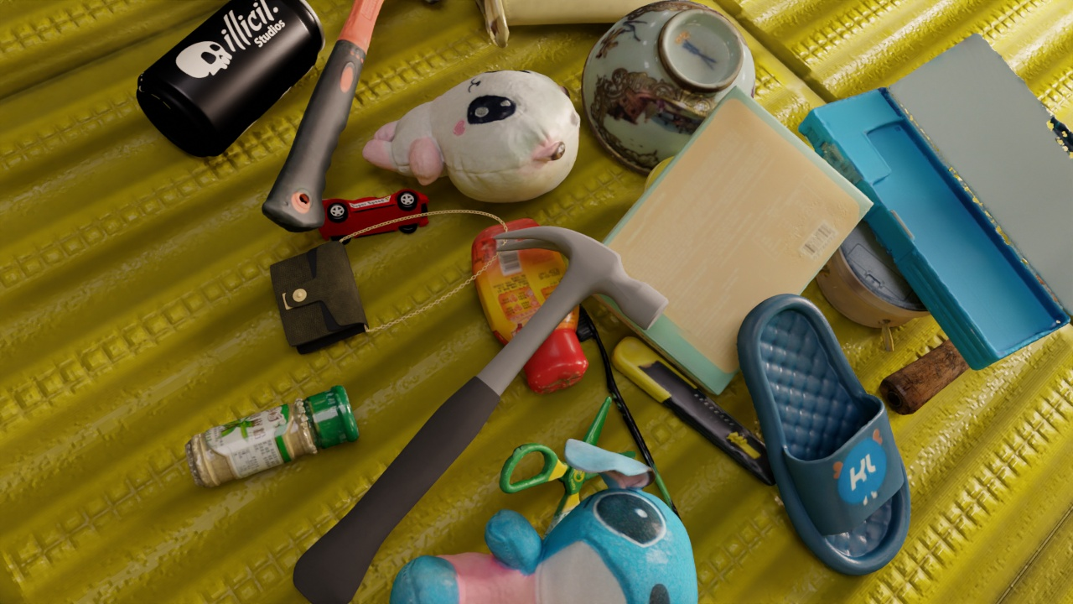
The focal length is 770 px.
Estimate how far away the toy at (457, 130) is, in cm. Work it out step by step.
Edges: (365, 143), (579, 143)
Physical size parallel to the image plane ≈ 17.6 cm
Apparent size = 579 − 365 = 214 px
Depth = focal length × physical size / apparent size = 770 × 17.6 / 214 = 63.3 cm
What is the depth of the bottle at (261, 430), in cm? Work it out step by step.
Edges: (188, 466), (351, 411)
Physical size parallel to the image plane ≈ 11.8 cm
Apparent size = √((351 − 188)² + (466 − 411)²) = 172 px
Depth = focal length × physical size / apparent size = 770 × 11.8 / 172 = 52.8 cm
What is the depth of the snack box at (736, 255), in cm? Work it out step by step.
Edges: (802, 140), (641, 337)
Physical size parallel to the image plane ≈ 19.8 cm
Apparent size = √((802 − 641)² + (337 − 140)²) = 254 px
Depth = focal length × physical size / apparent size = 770 × 19.8 / 254 = 60.0 cm
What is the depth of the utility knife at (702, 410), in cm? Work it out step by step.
Edges: (614, 348), (773, 476)
Physical size parallel to the image plane ≈ 15.8 cm
Apparent size = √((773 − 614)² + (476 − 348)²) = 204 px
Depth = focal length × physical size / apparent size = 770 × 15.8 / 204 = 59.6 cm
